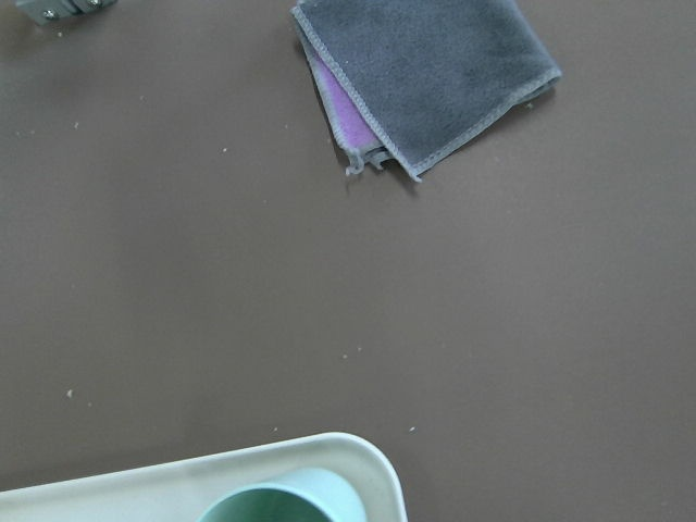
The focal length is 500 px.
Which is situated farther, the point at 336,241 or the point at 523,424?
the point at 336,241

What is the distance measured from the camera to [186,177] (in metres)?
0.323

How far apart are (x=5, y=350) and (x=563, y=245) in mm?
348

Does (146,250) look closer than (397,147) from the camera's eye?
No

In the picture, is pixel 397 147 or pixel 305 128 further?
pixel 305 128

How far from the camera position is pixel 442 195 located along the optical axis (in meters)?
0.295

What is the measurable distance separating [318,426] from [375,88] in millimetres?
201

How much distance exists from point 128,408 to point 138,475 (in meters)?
0.039

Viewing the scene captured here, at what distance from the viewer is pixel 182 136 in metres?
0.329

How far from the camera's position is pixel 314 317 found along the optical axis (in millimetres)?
294

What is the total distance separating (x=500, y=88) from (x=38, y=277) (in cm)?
31.2

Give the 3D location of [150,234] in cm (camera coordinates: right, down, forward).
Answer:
(-12.6, -1.6, 32.0)

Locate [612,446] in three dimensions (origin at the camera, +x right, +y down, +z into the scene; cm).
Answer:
(13.6, 9.6, 25.8)

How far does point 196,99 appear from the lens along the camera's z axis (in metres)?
0.332

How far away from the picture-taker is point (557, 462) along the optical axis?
0.261 metres

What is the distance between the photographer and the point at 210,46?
1.107 feet

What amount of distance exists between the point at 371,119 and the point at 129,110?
6.55 inches

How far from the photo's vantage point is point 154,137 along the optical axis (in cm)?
33.2

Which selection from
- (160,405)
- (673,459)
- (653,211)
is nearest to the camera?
(673,459)

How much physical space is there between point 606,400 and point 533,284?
0.070 meters

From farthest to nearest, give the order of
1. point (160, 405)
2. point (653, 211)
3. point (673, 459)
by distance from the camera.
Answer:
point (160, 405) → point (653, 211) → point (673, 459)

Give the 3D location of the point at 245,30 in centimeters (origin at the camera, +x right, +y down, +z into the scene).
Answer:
(-6.9, -15.2, 33.5)

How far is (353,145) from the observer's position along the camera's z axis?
0.298 meters
